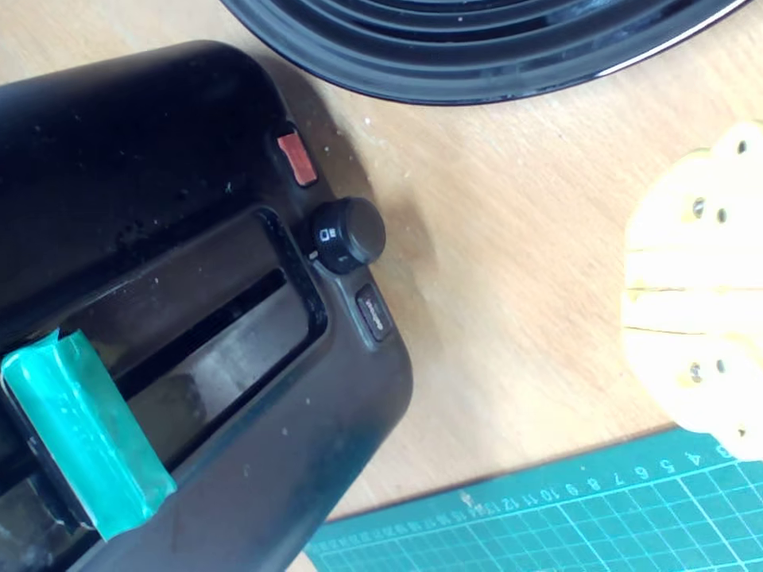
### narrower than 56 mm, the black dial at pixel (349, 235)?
yes

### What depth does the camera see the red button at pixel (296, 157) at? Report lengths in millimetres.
Roughly 304 mm.

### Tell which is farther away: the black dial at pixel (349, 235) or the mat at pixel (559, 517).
The mat lies farther out.

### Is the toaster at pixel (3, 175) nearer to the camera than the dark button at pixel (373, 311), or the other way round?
Looks like the toaster.

